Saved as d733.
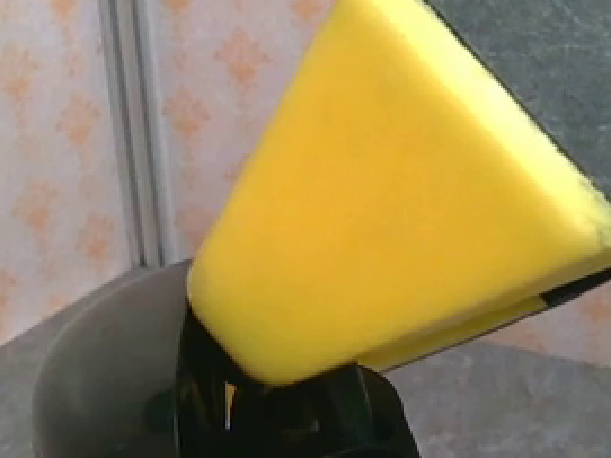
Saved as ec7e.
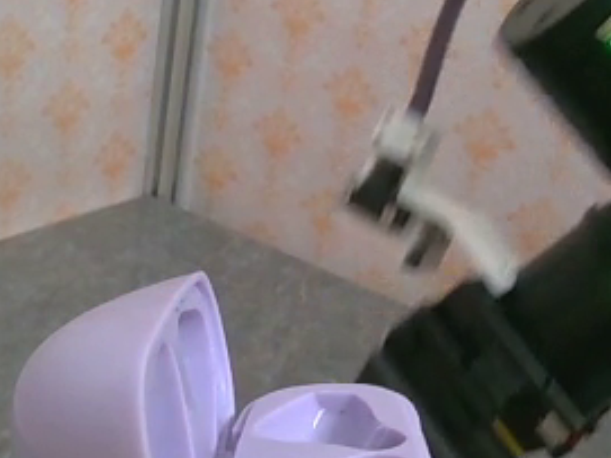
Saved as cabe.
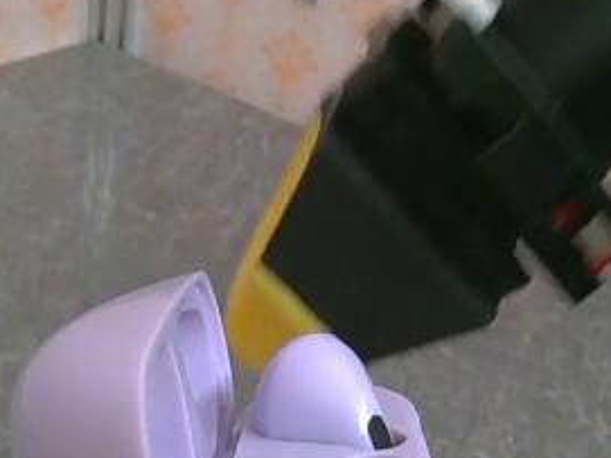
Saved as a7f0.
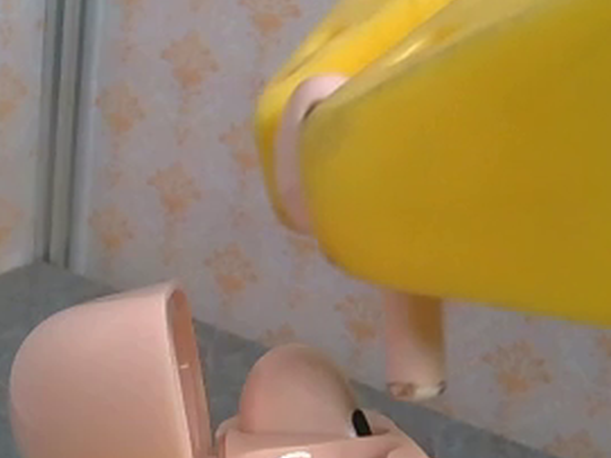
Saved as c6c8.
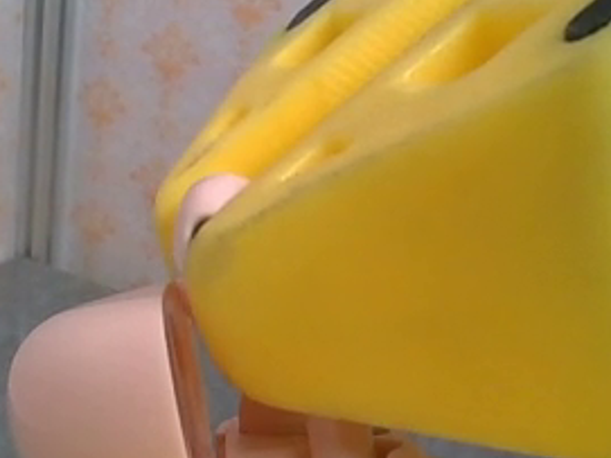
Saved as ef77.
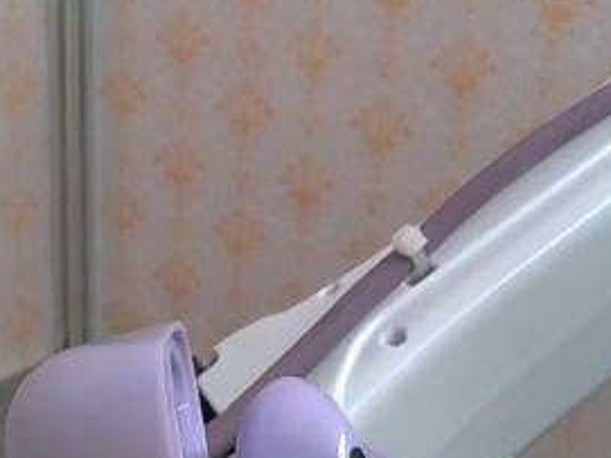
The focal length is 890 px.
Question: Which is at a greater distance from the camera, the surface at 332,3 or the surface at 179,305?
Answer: surface at 179,305

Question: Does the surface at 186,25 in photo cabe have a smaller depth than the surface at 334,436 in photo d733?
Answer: No

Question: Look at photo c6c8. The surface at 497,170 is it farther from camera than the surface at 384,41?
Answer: No

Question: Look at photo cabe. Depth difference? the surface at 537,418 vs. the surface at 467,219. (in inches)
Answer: 11.6

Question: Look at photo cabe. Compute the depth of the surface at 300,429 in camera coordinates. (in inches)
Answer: 3.4

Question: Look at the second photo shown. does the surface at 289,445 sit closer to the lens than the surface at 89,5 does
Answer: Yes

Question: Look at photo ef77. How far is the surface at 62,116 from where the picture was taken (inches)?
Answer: 36.6

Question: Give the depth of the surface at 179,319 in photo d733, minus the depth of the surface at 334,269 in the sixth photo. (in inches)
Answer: -30.5

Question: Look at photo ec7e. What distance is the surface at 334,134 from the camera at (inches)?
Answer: 34.5

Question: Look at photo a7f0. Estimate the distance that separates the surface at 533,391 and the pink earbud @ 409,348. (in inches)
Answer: 27.2

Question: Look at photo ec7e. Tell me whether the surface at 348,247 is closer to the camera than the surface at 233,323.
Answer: No

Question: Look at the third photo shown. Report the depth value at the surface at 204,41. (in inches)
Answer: 34.3

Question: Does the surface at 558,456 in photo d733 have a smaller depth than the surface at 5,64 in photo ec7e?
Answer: Yes

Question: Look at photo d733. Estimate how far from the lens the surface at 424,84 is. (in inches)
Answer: 3.1

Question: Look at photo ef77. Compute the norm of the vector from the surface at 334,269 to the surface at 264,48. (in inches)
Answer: 8.6

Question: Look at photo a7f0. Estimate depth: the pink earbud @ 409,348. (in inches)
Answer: 3.4

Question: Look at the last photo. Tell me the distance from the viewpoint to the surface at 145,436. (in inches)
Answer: 2.7

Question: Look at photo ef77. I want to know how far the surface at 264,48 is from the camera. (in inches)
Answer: 33.2

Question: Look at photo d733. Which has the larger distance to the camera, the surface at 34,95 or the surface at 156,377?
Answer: surface at 34,95

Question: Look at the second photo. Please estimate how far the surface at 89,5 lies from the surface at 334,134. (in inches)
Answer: 10.2

